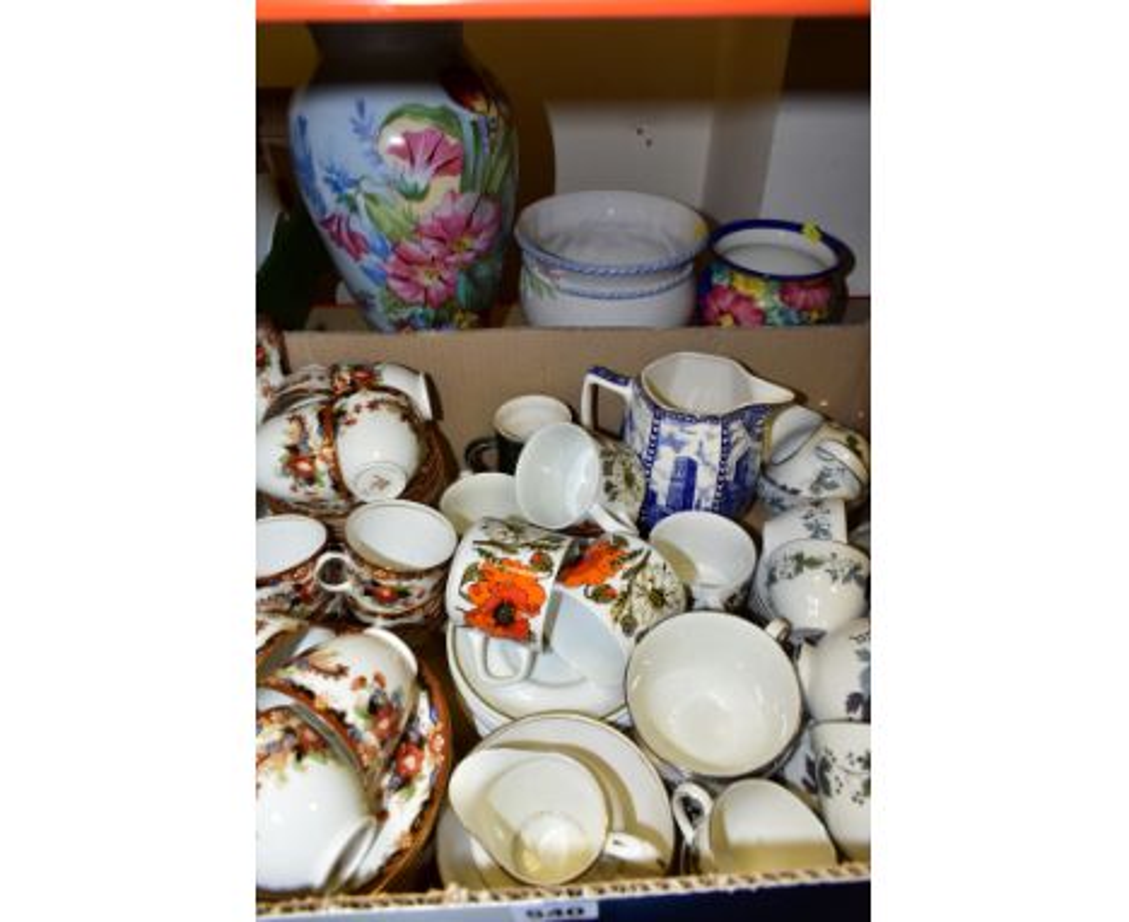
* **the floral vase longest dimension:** 0.228m
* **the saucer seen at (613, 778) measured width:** 0.143m
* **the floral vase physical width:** 0.161m
